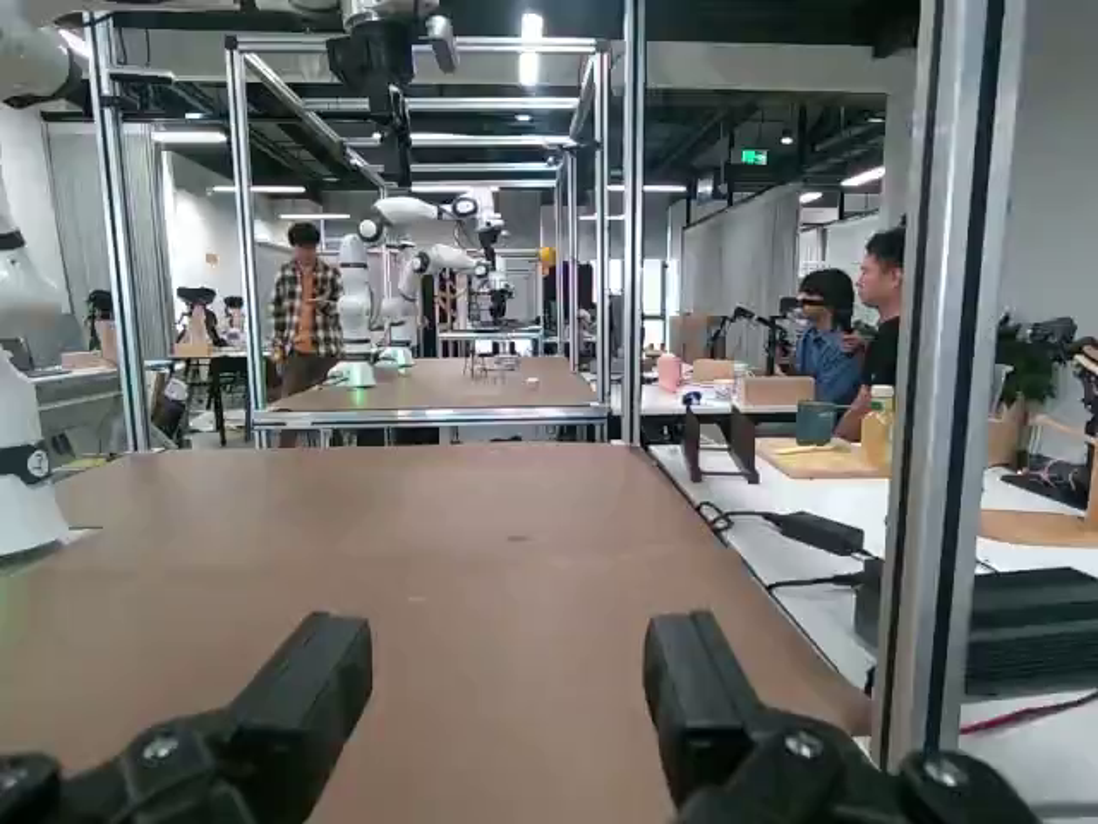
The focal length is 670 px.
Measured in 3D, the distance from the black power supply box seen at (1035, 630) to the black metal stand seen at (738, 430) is 90.2cm.
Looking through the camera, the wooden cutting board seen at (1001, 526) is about 99.4cm away.
